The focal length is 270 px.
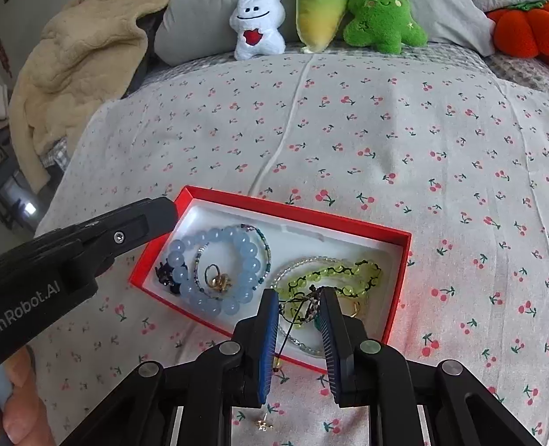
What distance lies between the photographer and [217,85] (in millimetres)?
379

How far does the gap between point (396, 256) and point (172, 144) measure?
1.111 ft

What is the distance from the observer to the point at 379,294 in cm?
14.5

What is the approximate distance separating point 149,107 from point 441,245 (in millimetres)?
498

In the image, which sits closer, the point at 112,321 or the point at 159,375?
the point at 159,375

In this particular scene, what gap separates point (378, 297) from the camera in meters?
0.144

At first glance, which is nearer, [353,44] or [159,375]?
[159,375]

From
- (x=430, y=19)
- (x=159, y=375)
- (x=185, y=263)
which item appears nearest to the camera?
(x=159, y=375)

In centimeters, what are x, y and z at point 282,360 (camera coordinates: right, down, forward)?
(0.4, 9.7, 17.2)

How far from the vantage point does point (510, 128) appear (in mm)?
216

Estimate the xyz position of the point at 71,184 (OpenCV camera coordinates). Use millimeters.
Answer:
(-473, -90, 489)

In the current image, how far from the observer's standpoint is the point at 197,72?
424mm

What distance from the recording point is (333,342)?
3.17 inches

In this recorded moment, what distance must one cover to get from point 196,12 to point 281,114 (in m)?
0.488

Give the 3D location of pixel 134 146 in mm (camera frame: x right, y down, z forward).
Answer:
(-250, -135, 419)

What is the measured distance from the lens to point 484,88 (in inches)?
9.82

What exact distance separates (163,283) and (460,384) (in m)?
0.181

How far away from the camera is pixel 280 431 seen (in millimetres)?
140

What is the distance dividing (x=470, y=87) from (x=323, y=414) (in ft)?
1.297

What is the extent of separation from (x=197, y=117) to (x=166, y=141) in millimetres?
59

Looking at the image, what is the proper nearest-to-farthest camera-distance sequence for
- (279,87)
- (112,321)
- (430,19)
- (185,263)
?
(185,263) < (112,321) < (279,87) < (430,19)

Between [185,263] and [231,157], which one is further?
[231,157]

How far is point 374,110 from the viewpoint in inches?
10.81
